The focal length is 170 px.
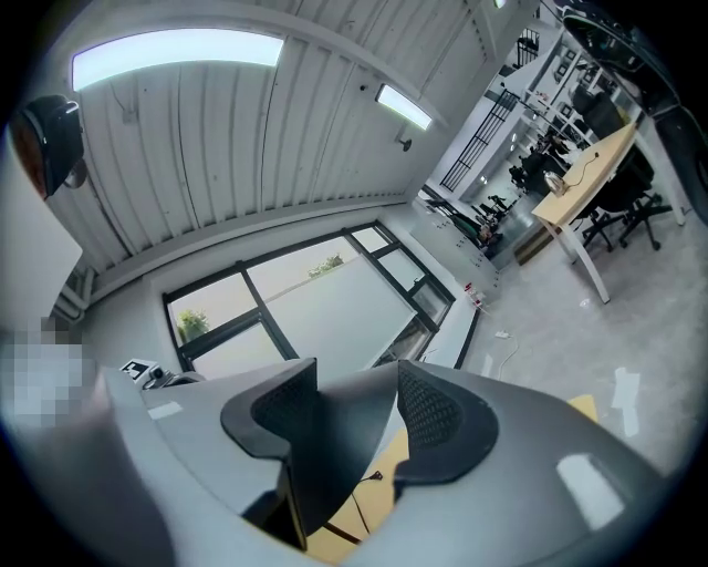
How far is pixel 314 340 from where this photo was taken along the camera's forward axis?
164.7 cm

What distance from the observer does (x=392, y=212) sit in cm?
324.6

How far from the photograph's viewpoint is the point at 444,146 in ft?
9.430

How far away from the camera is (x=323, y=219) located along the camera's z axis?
229.2 centimetres

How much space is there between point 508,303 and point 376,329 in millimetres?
1893

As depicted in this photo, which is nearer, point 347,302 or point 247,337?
point 247,337

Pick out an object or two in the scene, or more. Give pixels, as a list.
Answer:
- window wall (321, 309)

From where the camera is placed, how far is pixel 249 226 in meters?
1.608

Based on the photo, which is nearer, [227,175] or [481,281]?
[227,175]

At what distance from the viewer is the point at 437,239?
2593 mm

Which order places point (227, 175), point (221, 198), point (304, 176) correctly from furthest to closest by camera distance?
point (304, 176) > point (221, 198) > point (227, 175)

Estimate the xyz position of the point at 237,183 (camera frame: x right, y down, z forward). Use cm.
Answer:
(-118.0, -94.3, 131.2)

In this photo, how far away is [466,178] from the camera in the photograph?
5.374 metres

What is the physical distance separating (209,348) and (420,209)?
4.771 m

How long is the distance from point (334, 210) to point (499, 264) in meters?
3.487

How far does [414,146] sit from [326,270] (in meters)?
2.815

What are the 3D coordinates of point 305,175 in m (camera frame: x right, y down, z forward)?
(-0.623, -1.264, 1.813)

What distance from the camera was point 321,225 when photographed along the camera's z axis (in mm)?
2328
